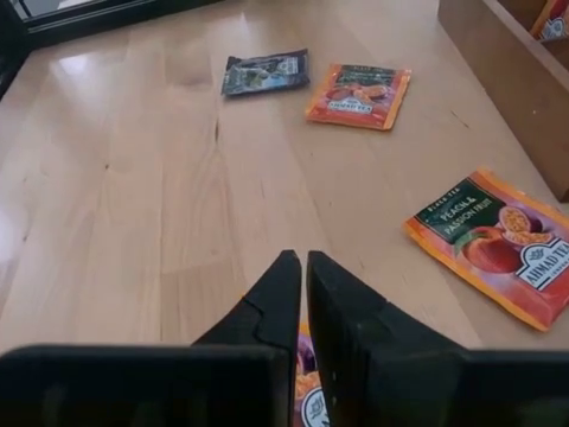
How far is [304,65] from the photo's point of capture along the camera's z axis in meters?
0.334

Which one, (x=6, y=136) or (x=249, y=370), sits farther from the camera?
(x=6, y=136)

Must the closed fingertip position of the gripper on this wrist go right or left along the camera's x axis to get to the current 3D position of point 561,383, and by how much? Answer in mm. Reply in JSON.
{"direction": "right", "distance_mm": 21}

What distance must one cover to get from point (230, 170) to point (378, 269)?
0.122 metres

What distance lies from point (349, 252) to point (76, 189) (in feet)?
0.660

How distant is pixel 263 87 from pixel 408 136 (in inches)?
5.09

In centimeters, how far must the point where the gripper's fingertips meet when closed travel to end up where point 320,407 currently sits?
7.3

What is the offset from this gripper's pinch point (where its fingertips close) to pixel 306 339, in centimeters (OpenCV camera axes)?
(0.5, 3.8, 6.2)

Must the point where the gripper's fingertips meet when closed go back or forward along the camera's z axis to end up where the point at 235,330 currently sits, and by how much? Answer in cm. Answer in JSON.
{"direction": "back", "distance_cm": 4.6}

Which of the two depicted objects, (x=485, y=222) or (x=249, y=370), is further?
(x=485, y=222)

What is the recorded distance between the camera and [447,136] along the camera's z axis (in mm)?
252

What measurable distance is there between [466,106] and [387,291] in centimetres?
16.0

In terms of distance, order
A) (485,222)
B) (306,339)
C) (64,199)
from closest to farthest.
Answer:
(306,339) < (485,222) < (64,199)

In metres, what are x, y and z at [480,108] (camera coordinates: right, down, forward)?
(0.133, -0.071, 0.266)

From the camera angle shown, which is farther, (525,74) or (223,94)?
(223,94)

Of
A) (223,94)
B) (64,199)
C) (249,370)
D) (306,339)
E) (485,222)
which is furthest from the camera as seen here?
(223,94)

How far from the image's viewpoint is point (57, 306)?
0.671 feet

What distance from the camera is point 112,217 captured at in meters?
0.246

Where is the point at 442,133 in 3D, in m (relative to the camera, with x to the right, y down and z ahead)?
(0.103, -0.052, 0.256)

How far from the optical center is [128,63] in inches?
16.04

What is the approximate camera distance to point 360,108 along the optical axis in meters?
0.281

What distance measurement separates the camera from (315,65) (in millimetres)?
340

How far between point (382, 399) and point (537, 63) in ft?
0.737

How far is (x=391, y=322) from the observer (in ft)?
0.228

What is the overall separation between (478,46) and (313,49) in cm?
14.1

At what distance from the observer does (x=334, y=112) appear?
0.282 metres

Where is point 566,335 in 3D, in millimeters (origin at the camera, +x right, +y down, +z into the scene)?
(114, 49, 161)
